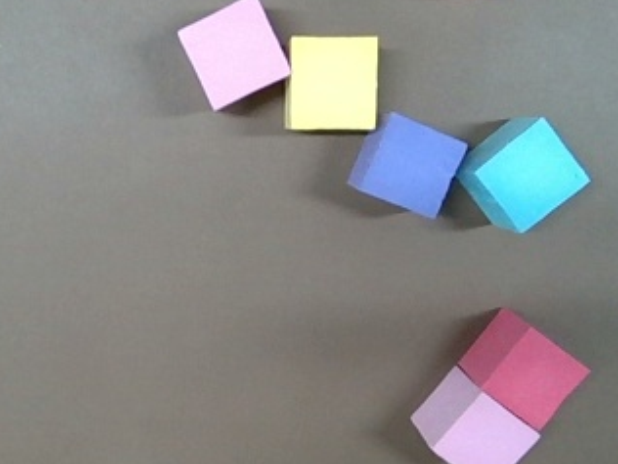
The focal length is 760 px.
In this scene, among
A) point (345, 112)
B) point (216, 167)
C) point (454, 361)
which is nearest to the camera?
point (345, 112)

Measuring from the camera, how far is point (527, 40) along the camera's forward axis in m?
0.614

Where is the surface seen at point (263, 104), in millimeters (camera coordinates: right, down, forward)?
(-37, -99, 597)

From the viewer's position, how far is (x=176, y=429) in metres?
0.627

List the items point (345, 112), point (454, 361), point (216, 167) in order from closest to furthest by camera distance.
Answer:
1. point (345, 112)
2. point (216, 167)
3. point (454, 361)

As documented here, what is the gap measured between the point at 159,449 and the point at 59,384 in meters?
0.101

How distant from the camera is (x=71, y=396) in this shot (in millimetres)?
612

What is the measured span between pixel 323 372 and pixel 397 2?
29.8 cm

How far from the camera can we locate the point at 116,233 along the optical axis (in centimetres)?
59.7

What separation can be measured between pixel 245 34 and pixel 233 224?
154mm

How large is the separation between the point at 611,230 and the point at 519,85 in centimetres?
14.0

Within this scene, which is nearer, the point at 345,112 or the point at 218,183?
the point at 345,112

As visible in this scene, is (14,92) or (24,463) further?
(24,463)

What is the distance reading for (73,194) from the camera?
58.9 cm

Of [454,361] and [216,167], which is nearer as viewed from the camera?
[216,167]

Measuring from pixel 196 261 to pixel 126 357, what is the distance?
0.100 meters

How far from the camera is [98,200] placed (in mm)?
592

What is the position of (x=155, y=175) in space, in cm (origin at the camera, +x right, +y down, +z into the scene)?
(-12.2, -4.5, 59.4)

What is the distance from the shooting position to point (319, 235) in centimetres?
61.7

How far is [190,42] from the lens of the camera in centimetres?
52.1

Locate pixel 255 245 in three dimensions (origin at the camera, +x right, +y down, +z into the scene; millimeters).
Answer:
(-44, 11, 612)

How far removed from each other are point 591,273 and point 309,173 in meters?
0.244

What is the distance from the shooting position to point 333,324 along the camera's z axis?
0.629 m
